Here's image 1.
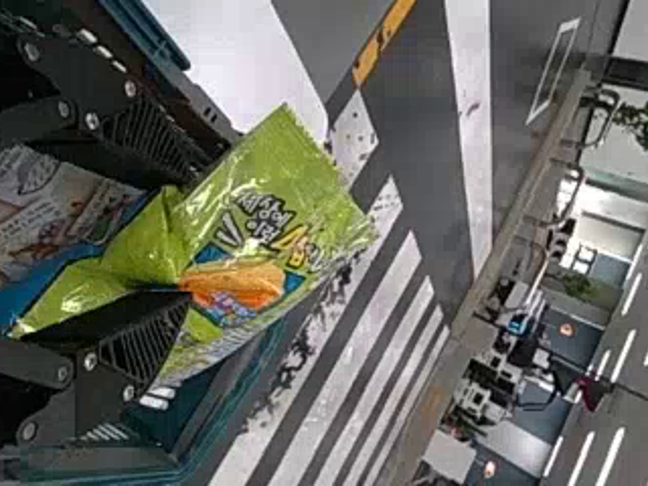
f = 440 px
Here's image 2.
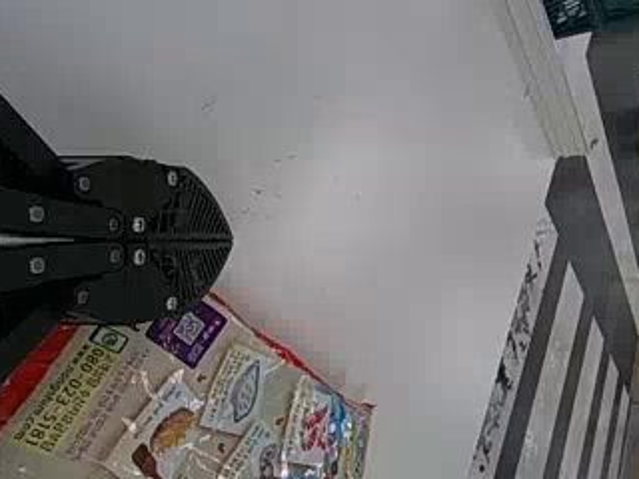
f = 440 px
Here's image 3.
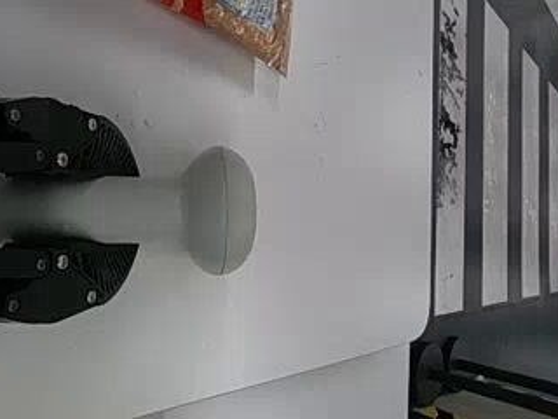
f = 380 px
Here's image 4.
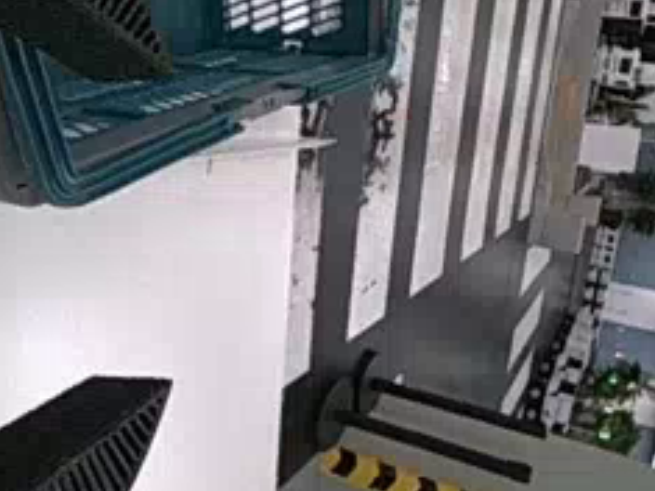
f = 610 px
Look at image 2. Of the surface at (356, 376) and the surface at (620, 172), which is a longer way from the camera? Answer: The surface at (620, 172)
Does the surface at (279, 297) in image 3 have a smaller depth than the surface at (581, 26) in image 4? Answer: Yep
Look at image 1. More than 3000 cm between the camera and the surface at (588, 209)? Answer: Nope
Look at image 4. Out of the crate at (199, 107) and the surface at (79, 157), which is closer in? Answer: The surface at (79, 157)
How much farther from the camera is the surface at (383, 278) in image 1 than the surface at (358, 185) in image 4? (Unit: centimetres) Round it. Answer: 60 cm
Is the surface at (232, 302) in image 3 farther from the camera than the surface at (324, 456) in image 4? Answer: Nope
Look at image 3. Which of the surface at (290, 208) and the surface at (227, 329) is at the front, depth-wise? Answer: The surface at (227, 329)
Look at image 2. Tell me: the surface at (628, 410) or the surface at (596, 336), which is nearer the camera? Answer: The surface at (596, 336)
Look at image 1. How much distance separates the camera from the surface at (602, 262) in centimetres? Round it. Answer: 1234 cm
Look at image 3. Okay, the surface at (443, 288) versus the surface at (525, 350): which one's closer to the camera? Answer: The surface at (443, 288)
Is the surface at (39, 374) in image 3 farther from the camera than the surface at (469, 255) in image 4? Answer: Nope
